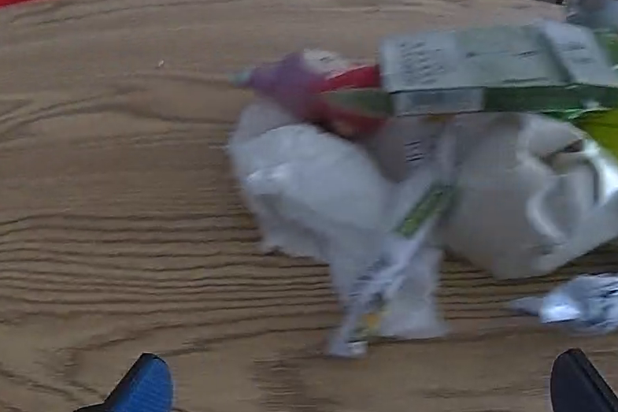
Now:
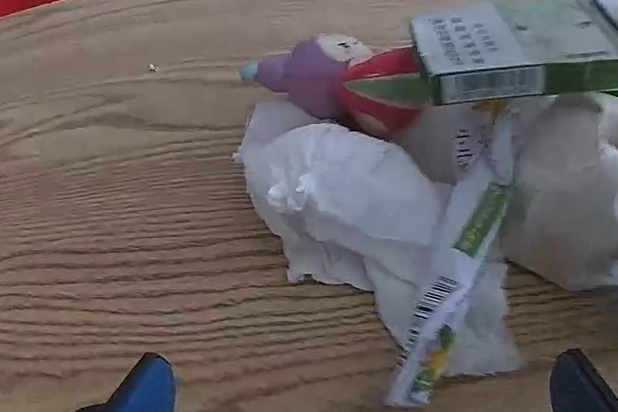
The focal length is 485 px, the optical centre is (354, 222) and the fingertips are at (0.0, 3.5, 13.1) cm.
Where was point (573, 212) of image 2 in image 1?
[495, 210]
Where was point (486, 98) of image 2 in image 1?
[433, 113]
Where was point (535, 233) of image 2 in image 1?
[466, 226]
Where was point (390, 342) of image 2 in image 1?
[338, 305]
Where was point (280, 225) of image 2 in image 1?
[258, 205]
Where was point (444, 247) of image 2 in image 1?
[386, 231]
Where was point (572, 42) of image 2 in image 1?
[513, 68]
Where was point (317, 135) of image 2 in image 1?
[293, 134]
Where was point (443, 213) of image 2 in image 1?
[389, 204]
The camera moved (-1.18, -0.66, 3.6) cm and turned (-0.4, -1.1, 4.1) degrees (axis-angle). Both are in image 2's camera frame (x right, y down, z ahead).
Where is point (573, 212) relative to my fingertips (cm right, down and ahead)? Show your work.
Same point in image 1: (495, 210)
Lens distortion: too large to triangulate
Depth ≈ 13.7 cm
Right of the camera ≈ 6.7 cm
Down from the camera ≈ -0.3 cm
From the fingertips = (right, down, depth) - fingertips = (6.7, -0.3, 13.7) - (0.0, 3.5, 13.1) = (6.7, -3.8, 0.6) cm
If I closed now, would that point be between the fingertips? no
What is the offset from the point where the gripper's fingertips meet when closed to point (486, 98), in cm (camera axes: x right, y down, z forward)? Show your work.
Same point in image 1: (433, 113)
Lens distortion: too large to triangulate
Depth ≈ 14.8 cm
Right of the camera ≈ 4.2 cm
Down from the camera ≈ -4.0 cm
From the fingertips = (right, down, depth) - fingertips = (4.2, -4.0, 14.8) - (0.0, 3.5, 13.1) = (4.2, -7.5, 1.7) cm
If I closed now, would that point be between the fingertips? no
